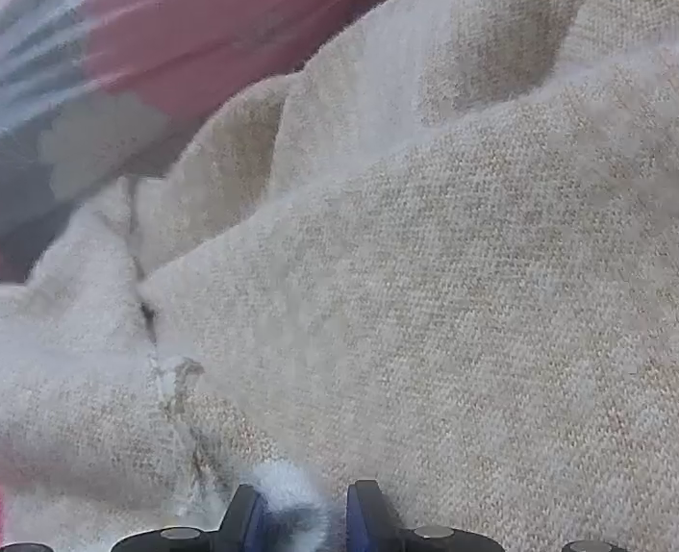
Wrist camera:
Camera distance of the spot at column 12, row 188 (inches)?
Its depth is about 20 in.
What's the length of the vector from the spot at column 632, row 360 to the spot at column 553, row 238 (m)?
~0.03 m
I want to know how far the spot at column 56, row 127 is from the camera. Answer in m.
Close to 0.49 m.
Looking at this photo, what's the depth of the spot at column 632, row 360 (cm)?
About 12 cm from the camera.
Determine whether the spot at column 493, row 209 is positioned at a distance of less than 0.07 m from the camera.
No.
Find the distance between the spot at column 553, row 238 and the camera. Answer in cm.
14 cm from the camera.
